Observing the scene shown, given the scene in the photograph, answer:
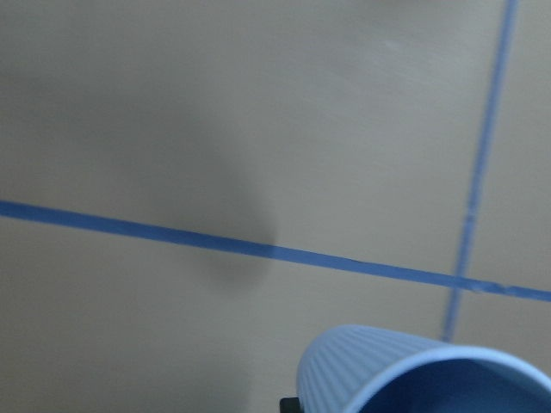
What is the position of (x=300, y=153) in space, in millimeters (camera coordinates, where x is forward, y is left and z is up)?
(287, -17, 40)

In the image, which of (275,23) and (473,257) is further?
(473,257)

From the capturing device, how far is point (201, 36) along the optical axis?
10.52 inches

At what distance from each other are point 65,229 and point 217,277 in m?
0.10

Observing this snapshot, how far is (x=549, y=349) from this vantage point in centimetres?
35.3

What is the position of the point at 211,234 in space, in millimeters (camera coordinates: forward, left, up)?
(269, 43, -17)

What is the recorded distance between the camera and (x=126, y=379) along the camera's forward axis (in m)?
0.25

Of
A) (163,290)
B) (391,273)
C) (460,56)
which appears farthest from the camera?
(460,56)

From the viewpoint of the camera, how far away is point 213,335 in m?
0.27

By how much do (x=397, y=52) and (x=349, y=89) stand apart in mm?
52

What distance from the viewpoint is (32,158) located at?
0.24 m

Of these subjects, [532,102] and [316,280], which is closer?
[316,280]

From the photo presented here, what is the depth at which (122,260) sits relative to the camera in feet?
0.83

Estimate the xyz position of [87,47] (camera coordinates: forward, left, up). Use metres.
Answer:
(0.247, 0.117, 0.100)

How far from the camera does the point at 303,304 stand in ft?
0.94

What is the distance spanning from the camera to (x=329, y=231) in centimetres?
29.3

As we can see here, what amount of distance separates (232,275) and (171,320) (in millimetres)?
48

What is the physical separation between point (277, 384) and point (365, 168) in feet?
0.55

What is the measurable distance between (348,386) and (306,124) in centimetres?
18.1

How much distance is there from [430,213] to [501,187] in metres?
0.07

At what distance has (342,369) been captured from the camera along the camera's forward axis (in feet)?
0.59

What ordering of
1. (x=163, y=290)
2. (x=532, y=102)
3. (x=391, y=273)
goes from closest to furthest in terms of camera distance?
(x=163, y=290)
(x=391, y=273)
(x=532, y=102)
